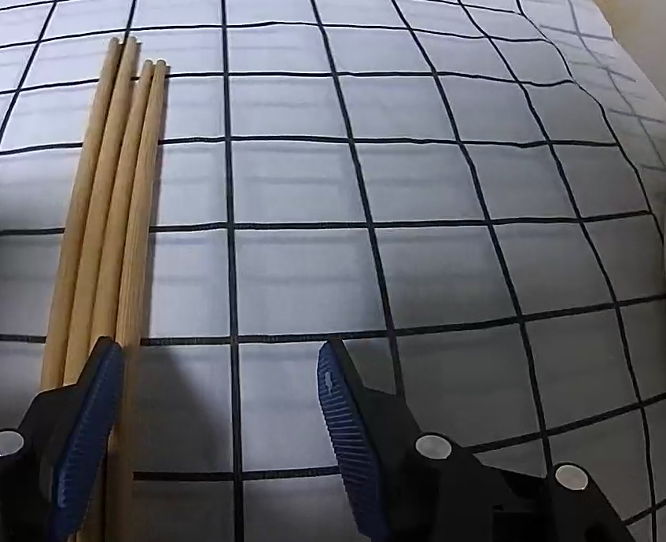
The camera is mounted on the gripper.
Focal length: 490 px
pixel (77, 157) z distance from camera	155 millimetres
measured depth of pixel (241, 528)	111 millimetres
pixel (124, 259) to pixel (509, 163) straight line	152 millimetres
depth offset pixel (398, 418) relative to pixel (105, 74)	-85 millimetres
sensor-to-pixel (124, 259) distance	138 millimetres
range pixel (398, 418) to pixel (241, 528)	55 millimetres
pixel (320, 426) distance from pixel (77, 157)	126 millimetres
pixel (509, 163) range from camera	189 millimetres
